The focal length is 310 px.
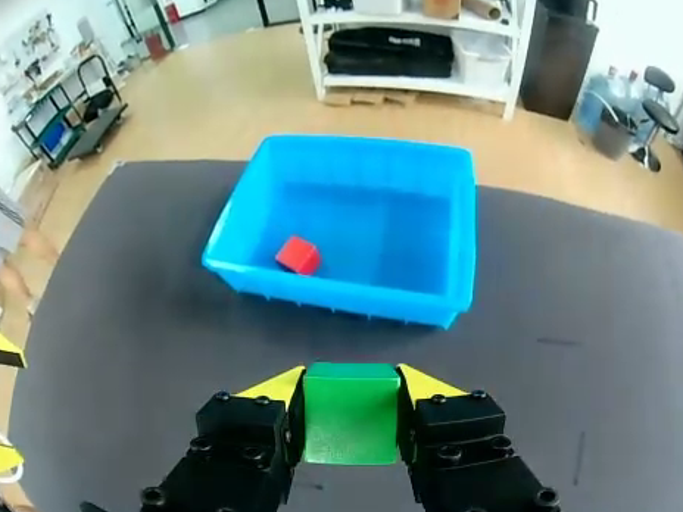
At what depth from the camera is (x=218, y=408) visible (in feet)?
0.25

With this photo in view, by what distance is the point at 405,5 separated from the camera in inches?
44.30

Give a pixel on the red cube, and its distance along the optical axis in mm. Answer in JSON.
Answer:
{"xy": [296, 255], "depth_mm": 294}

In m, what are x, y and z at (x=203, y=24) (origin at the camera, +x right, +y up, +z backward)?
(-1.717, 2.790, -2.717)

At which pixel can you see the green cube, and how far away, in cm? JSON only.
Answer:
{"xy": [349, 414], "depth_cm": 9.7}

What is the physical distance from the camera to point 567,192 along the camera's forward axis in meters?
1.15

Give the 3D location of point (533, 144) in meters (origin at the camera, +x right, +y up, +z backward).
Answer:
(0.987, 0.586, -1.324)

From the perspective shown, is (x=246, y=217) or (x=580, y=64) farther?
(x=580, y=64)

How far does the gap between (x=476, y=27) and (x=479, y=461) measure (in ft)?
5.28

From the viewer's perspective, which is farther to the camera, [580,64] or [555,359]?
[580,64]

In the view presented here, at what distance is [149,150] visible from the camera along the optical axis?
175.5 cm

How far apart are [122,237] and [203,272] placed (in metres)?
0.19

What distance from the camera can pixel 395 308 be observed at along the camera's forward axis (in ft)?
0.81

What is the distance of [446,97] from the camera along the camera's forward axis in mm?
1585

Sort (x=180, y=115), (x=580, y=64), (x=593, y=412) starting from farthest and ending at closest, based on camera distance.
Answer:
1. (x=180, y=115)
2. (x=580, y=64)
3. (x=593, y=412)

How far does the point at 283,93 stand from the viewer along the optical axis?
180.5 cm

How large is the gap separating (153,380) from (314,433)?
27.5 centimetres

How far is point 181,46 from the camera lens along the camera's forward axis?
2965mm

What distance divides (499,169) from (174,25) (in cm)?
408.6
